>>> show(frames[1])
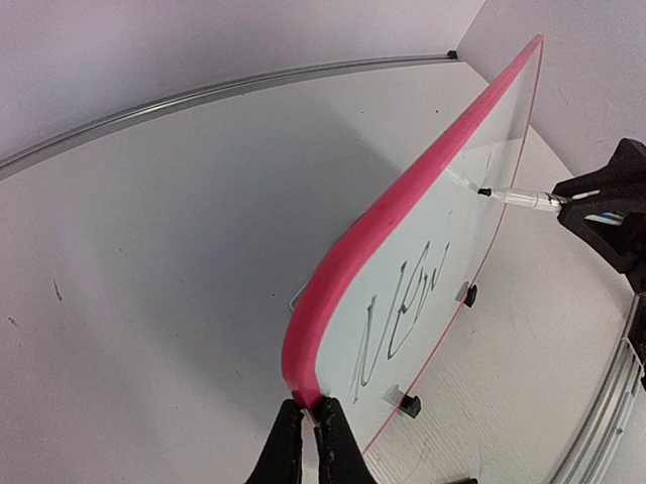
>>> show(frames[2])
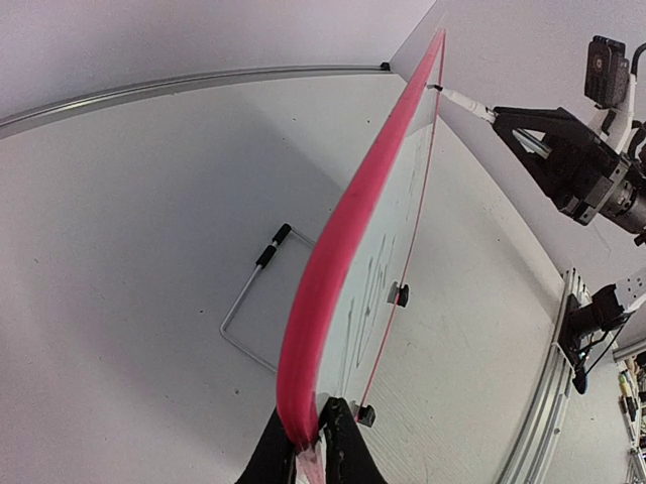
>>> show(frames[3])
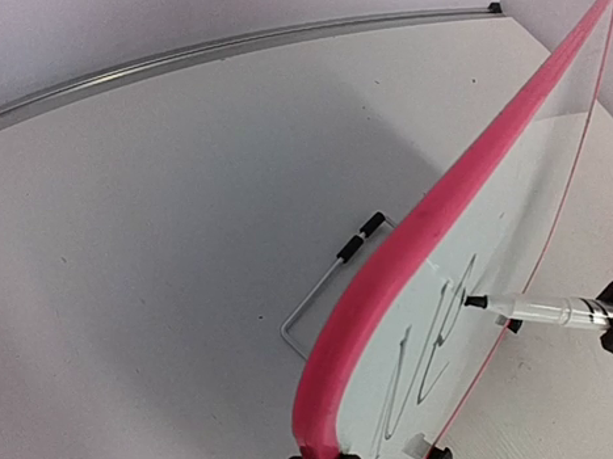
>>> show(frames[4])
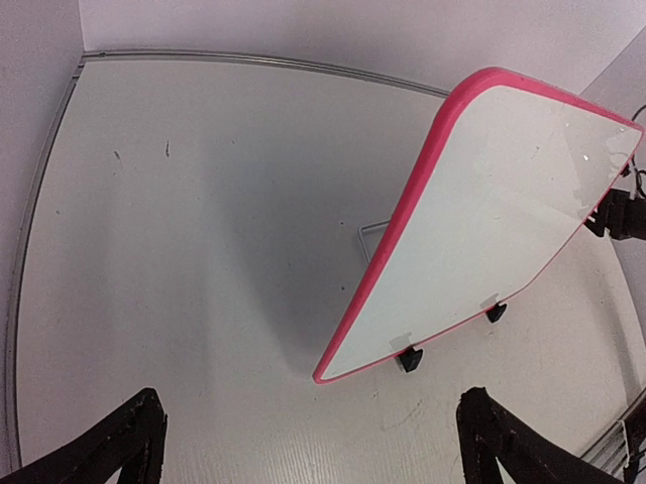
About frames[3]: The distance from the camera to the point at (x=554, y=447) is 33.5 centimetres.
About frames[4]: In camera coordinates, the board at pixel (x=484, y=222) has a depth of 18.5 centimetres.
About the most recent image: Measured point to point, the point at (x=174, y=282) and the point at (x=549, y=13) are 82.2 centimetres apart.
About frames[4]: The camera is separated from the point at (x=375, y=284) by 17.8 centimetres.
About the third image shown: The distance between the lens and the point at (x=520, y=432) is 33.8 centimetres.
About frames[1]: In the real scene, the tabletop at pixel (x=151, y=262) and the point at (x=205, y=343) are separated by 10.1 centimetres, point to point.
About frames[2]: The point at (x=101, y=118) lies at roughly 36.1 centimetres from the camera.
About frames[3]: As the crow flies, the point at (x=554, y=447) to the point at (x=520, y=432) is 4.4 centimetres.
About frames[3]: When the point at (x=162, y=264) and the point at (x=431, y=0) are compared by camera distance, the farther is the point at (x=431, y=0).
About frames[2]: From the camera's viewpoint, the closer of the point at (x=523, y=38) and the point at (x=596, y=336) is the point at (x=596, y=336).
